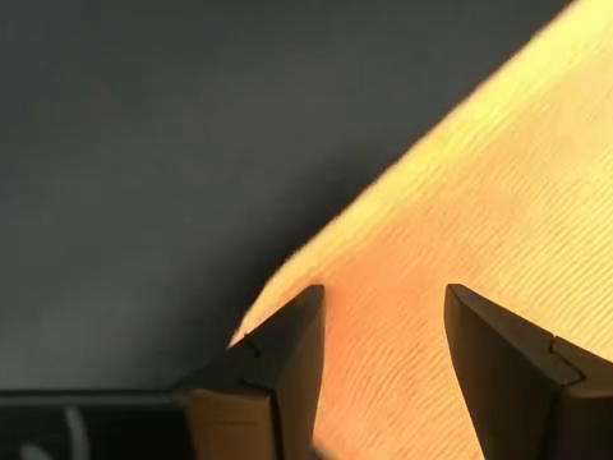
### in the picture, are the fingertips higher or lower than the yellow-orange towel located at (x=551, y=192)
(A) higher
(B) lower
(B) lower

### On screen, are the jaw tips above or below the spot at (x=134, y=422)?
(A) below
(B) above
(B) above

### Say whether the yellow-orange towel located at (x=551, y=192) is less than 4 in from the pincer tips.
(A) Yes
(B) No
(A) Yes

